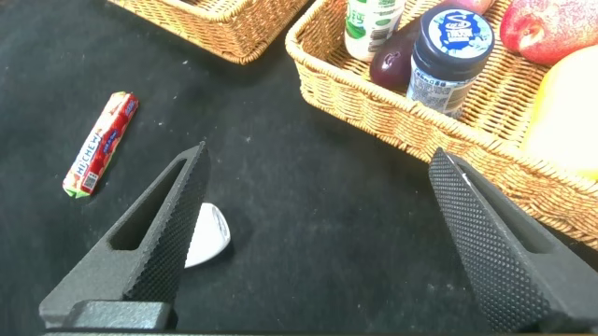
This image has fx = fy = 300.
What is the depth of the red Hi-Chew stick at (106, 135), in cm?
33.8
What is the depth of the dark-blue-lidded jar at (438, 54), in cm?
19.9
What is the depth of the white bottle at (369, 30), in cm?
27.6
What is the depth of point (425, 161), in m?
0.260
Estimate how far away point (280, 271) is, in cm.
25.1
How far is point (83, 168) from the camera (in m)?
0.326
